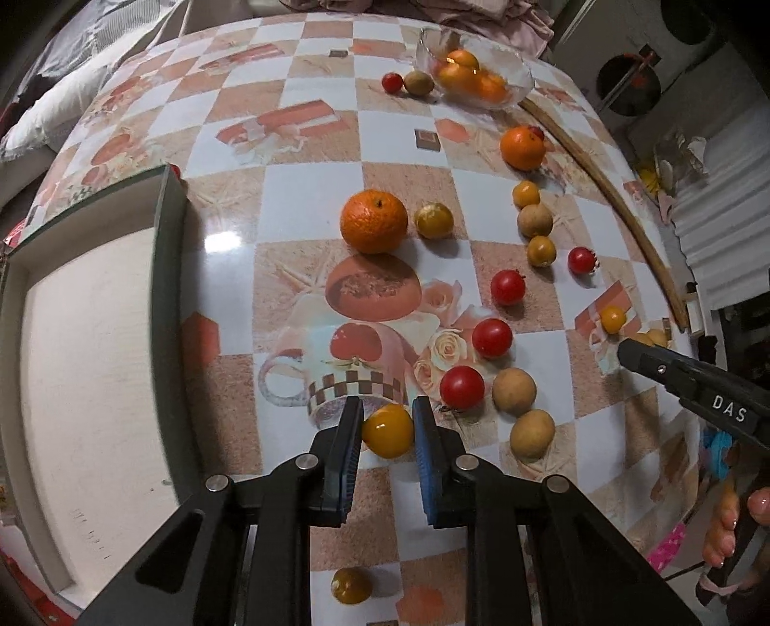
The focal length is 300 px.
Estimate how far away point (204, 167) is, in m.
0.16
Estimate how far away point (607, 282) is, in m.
0.20
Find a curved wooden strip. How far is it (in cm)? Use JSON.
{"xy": [583, 159], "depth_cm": 22.8}
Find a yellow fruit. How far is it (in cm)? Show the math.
Location: (389, 429)
Opposite edges: (376, 410), (402, 454)
Size in pixels = √((402 − 376)² + (454 − 410)²) = 51 px
Actual size ≈ 2.2 cm
Depth = focal length × actual size ÷ size in pixels = 300 × 2.2 ÷ 51 = 12.9 cm
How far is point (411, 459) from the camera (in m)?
0.14
